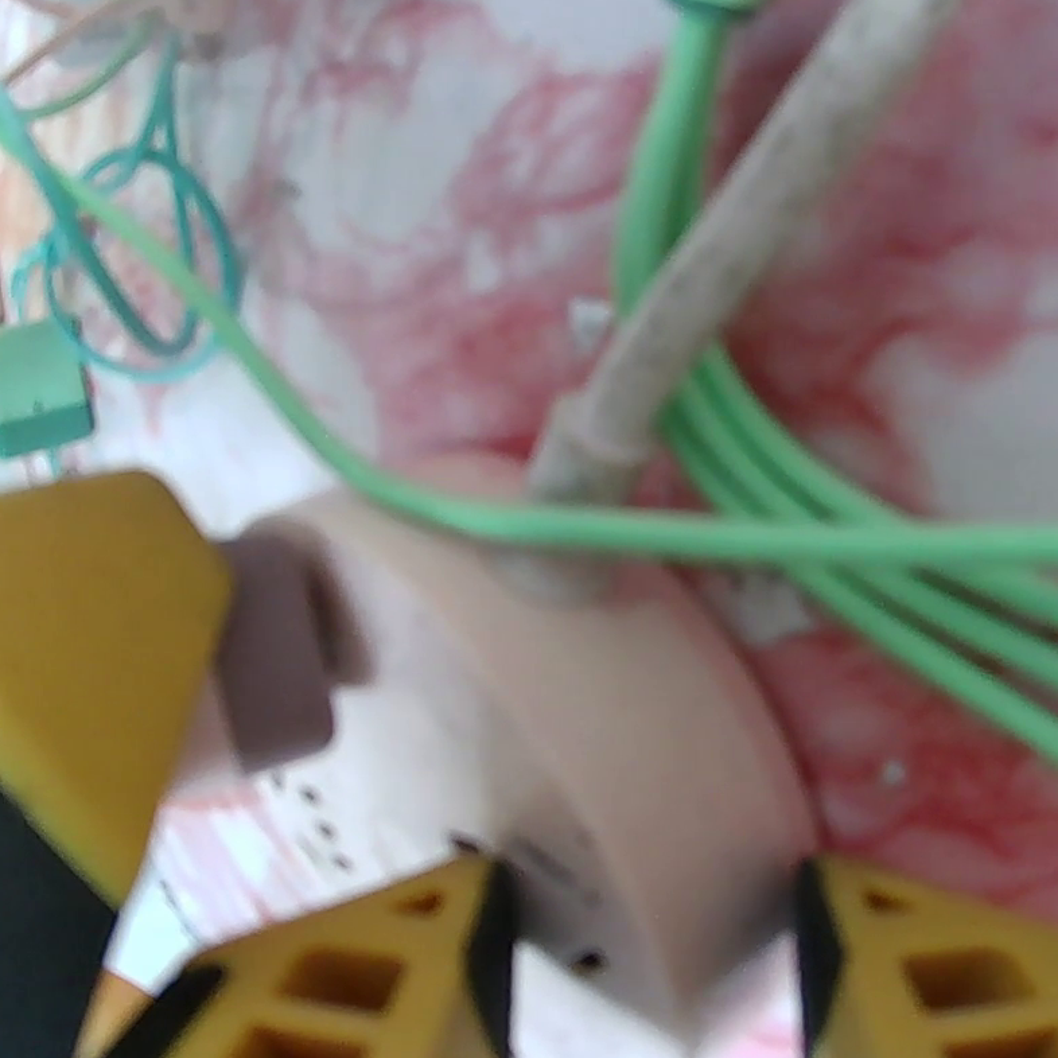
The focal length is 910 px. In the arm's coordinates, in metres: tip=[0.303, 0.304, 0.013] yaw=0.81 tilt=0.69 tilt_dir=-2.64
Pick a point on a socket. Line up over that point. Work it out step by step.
Socket: pixel (660, 755)
Going straight down, the gripper lands at: (681, 912)
Error right in the picture ≈ -0.003 m
Error up in the picture ≈ 0.021 m
Picture right, in the arm's axes = (cos(yaw), sin(yaw)) = (cos(0.81), sin(0.81)) = (0.689, 0.724)
Picture up, in the arm's axes = (-sin(yaw), cos(yaw)) = (-0.724, 0.689)
Move = error right × picture right + error up × picture up = -0.003 × (0.689, 0.724) + 0.021 × (-0.724, 0.689) = (-0.017, 0.012) m
Goal = tip + move = (0.303, 0.304) + (-0.017, 0.012) = (0.286, 0.316) m
Distance to move = √((-0.017)² + 0.012²) = 0.021 m
Lined up to begin with (within 0.02 m)? 0.021 ≥ 0.02, so no
